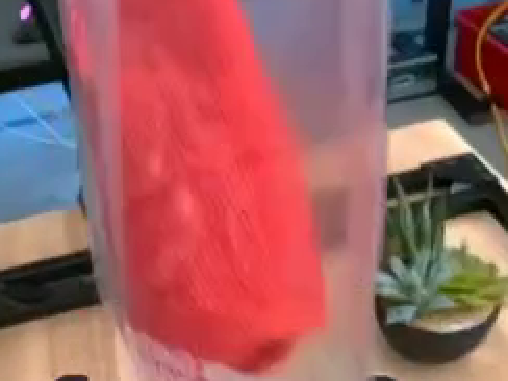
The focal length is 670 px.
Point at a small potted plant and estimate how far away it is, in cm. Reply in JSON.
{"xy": [442, 288], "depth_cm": 53.2}
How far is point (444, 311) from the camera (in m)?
0.531
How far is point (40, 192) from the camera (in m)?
2.445
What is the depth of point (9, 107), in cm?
304.4
